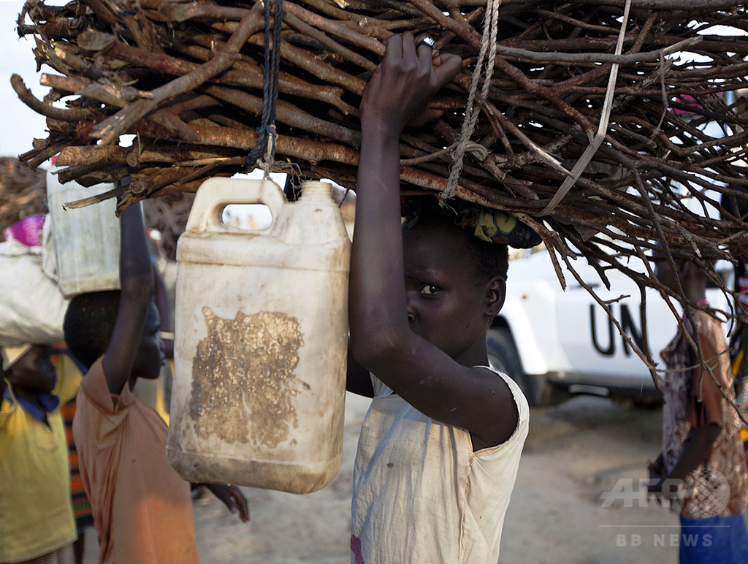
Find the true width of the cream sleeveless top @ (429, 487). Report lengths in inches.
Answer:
~11 in
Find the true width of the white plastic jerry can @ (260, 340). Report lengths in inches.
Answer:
~7 in
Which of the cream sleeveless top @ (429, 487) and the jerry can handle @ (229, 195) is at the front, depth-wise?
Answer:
the jerry can handle
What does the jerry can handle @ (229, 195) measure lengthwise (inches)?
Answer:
~4 in
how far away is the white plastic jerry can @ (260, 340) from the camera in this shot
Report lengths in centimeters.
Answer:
~86 cm
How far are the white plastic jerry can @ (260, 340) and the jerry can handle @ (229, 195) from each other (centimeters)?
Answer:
~16 cm
